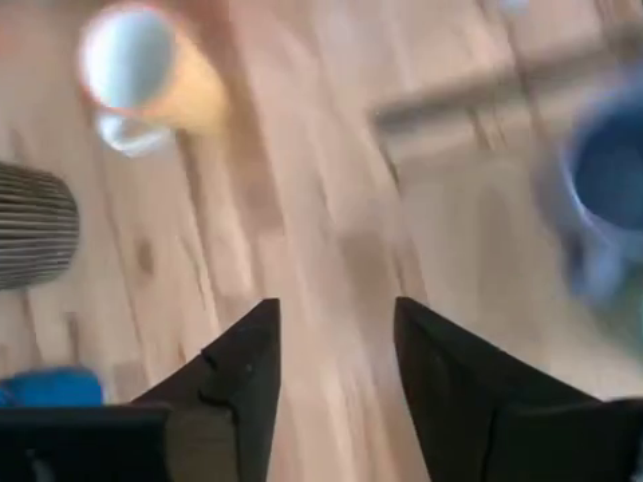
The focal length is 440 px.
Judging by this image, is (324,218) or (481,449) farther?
(324,218)

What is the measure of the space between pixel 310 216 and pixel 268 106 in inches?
4.45

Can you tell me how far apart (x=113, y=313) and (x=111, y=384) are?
7.4cm

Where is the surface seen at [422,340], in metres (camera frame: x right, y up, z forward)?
(0.020, -0.020, 0.087)

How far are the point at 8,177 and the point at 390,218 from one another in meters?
0.35

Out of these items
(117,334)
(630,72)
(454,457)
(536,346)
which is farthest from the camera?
(117,334)

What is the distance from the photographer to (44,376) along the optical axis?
398 millimetres

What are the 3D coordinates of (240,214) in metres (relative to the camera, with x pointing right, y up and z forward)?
(-0.078, 0.025, 0.415)

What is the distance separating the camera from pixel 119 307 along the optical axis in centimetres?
44.1

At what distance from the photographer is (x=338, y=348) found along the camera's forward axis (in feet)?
1.29

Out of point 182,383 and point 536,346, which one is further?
point 536,346

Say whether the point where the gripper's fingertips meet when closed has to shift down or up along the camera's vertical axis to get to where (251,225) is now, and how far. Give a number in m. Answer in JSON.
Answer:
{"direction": "up", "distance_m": 0.034}

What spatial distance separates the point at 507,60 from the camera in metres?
0.37

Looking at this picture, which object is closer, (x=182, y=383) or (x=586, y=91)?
(x=182, y=383)

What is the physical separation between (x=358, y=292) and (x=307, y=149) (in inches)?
5.47

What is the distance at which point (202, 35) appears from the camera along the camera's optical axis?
0.43m

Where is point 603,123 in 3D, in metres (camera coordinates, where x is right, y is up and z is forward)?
(0.168, 0.070, 0.266)

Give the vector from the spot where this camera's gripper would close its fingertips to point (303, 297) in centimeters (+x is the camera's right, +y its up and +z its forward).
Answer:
(-2.2, -3.3, 29.1)

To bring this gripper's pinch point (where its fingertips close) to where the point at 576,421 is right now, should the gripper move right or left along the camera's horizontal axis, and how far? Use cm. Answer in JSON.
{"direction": "right", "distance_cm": 2.3}

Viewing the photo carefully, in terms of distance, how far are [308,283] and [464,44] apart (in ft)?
0.81

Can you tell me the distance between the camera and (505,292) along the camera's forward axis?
322mm

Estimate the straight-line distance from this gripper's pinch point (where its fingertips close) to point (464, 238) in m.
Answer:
0.24

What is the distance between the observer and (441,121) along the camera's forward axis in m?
0.38

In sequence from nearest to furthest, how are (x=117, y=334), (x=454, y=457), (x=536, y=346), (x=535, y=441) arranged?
1. (x=535, y=441)
2. (x=454, y=457)
3. (x=536, y=346)
4. (x=117, y=334)

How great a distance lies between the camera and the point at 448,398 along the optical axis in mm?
78

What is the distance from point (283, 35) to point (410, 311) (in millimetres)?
381

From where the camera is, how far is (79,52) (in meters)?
0.46
